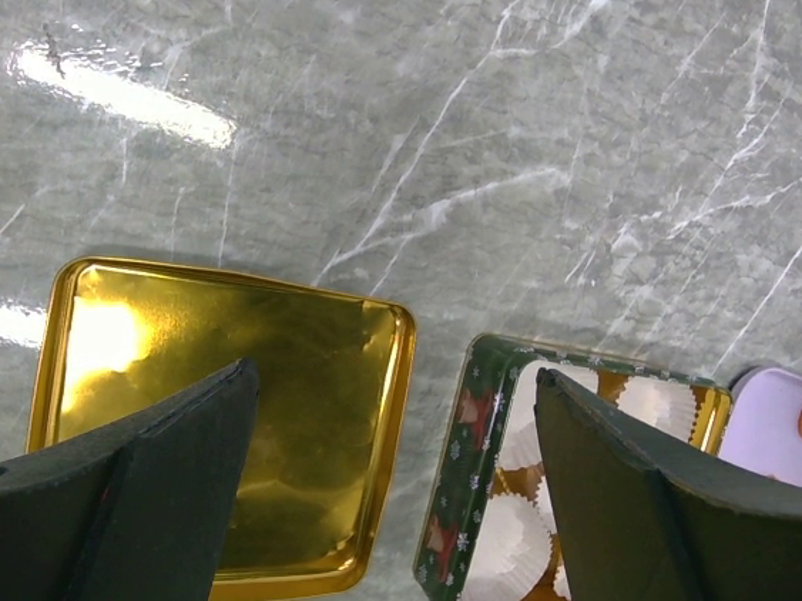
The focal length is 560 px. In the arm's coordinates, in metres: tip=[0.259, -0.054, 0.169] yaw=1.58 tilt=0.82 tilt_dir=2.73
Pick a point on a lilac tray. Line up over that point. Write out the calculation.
Lilac tray: pixel (762, 442)
Spot straight below the gripper: (290, 302)
Offset right in the image ≈ 0.381 m
Offset up in the image ≈ -0.135 m
Image right, in the arm's axes = (cos(yaw), sin(yaw)) = (cos(1.58), sin(1.58)) = (-0.009, 1.000)
Image up, in the arm's axes = (-sin(yaw), cos(yaw)) = (-1.000, -0.009)
Move = offset right · image right + offset up · image up = 0.381 · (-0.009, 1.000) + (-0.135) · (-1.000, -0.009) = (0.132, 0.382) m
New position = tip + move = (0.259, -0.054) + (0.132, 0.382) = (0.391, 0.328) m
Distance to move = √(0.132² + 0.382²) = 0.404 m
Already lined up (within 0.02 m)? 0.404 ≥ 0.02, so no
